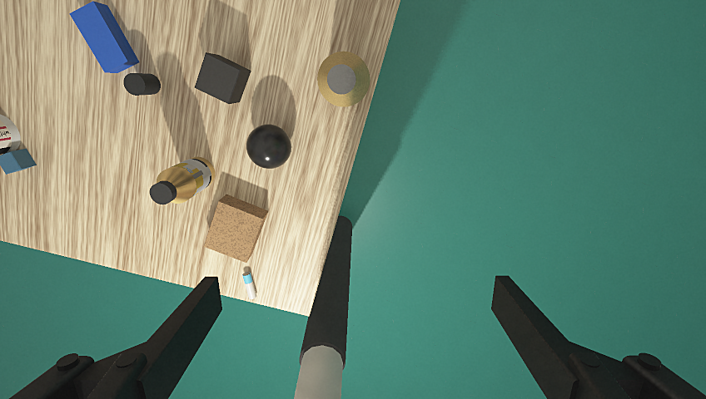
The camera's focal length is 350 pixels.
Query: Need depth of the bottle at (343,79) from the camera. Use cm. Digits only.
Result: 36.4
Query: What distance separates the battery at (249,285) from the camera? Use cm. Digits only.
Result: 62.8
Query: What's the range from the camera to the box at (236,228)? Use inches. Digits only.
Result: 22.4
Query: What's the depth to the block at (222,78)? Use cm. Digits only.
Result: 48.1
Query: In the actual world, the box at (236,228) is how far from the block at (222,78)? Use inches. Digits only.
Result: 9.1
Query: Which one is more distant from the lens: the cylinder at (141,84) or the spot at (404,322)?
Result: spot at (404,322)
